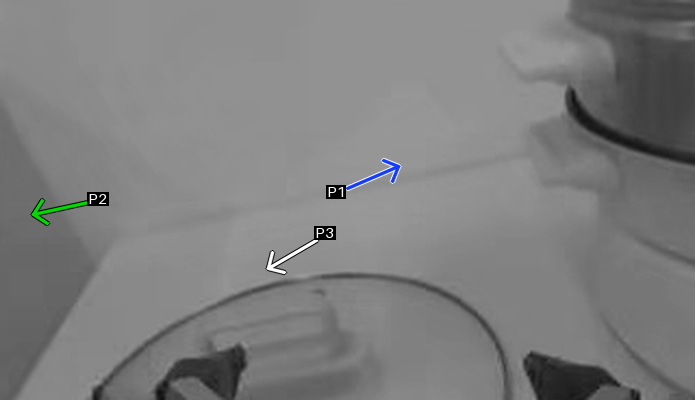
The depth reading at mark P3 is 61.8 cm.
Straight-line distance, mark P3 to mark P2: 29.2 cm.
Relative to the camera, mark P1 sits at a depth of 72.4 cm.
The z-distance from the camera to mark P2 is 74.7 cm.
